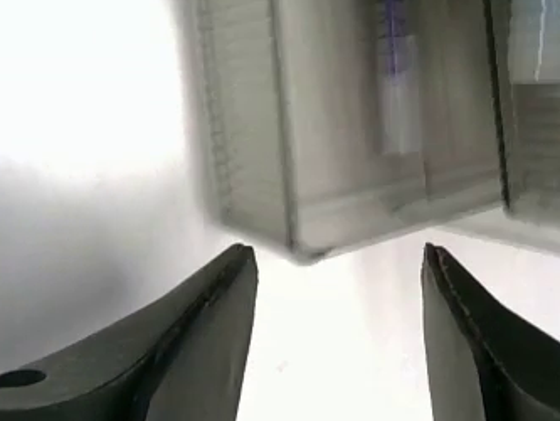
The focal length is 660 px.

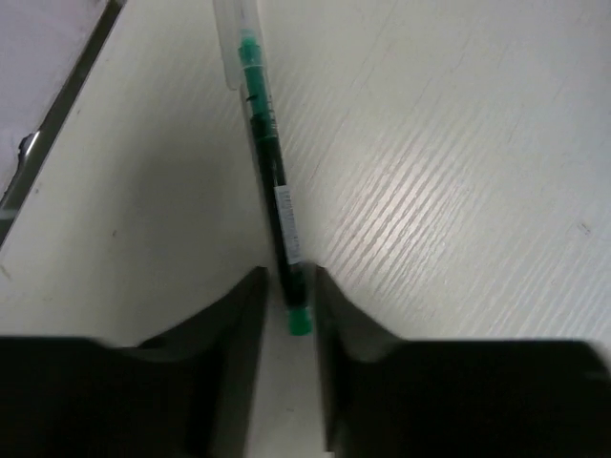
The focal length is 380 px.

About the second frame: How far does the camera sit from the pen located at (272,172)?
144 mm

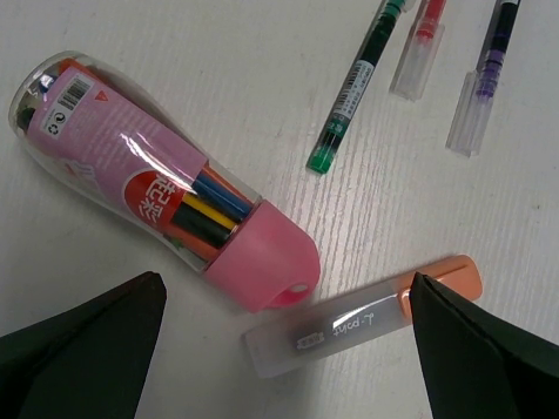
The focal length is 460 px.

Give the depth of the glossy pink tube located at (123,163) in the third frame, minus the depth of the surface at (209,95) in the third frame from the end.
-51 mm

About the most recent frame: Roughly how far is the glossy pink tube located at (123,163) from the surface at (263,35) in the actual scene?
101 mm

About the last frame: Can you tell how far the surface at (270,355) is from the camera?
208 mm

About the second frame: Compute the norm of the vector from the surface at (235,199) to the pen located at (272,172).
18 mm

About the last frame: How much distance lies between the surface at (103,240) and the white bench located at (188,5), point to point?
118 mm

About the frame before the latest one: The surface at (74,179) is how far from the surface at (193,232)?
50 mm

